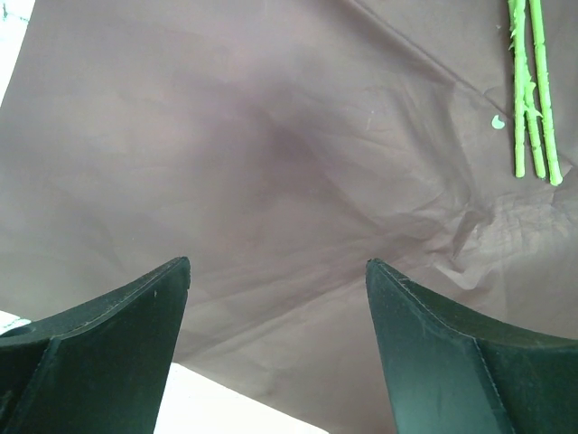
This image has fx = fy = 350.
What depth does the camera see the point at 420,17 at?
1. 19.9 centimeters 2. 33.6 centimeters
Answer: 1
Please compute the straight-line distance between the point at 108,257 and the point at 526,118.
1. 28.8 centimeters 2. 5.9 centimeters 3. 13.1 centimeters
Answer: 1
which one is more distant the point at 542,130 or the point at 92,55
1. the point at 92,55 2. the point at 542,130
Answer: 2
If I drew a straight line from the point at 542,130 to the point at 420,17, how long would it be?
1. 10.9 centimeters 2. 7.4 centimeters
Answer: 1
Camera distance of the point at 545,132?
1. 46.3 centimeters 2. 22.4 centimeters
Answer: 2
